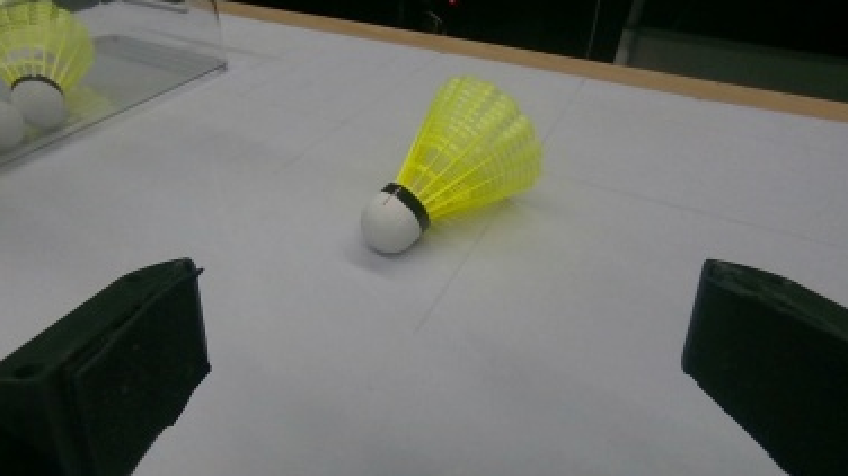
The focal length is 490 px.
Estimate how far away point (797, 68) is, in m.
1.270
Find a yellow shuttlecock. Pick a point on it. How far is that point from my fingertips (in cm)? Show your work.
Where the fingertips would meet: pixel (441, 299), depth ≈ 11.2 cm
Yellow shuttlecock: pixel (30, 37), depth ≈ 25.6 cm
Ahead = object depth - fingertip depth = 25.6 - 11.2 = 14.4 cm
Right of the fingertips ≈ -20.5 cm
Down from the fingertips ≈ -12.7 cm
Straight-line distance = √(ahead² + right² + down²) = √(14.4² + (-20.5)² + (-12.7)²) = 28.1 cm
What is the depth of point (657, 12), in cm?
132.7
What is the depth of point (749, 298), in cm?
7.7
